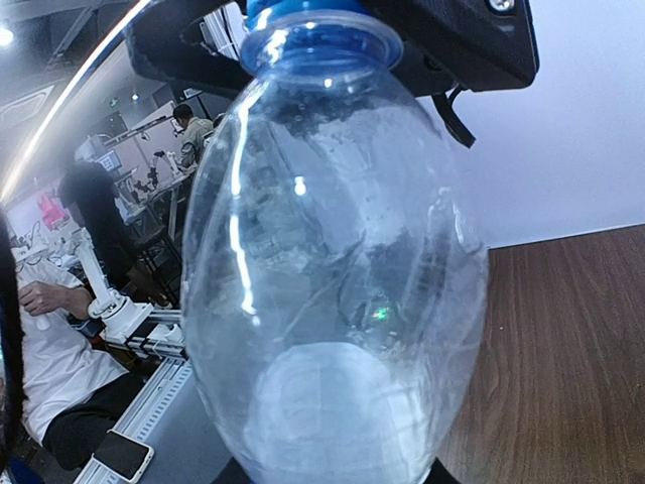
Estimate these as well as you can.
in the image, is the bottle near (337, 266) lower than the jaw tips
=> no
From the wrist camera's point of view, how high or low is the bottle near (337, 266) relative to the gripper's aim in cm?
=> 6.1 cm up
